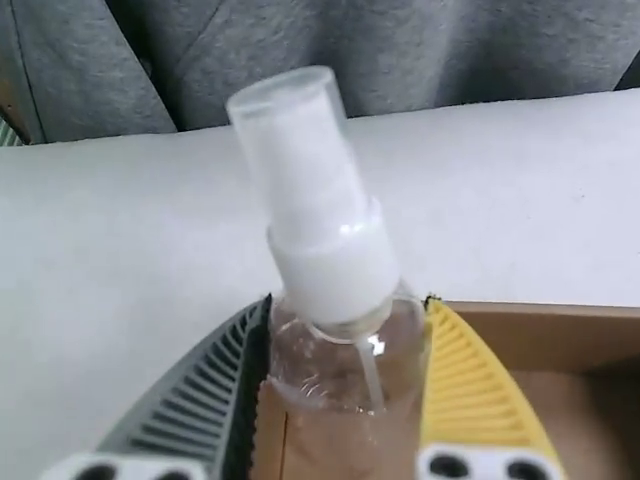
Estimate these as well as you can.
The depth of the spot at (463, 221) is 22.2 cm.
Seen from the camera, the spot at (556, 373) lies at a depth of 17.7 cm.
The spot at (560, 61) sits 27.8 cm from the camera.
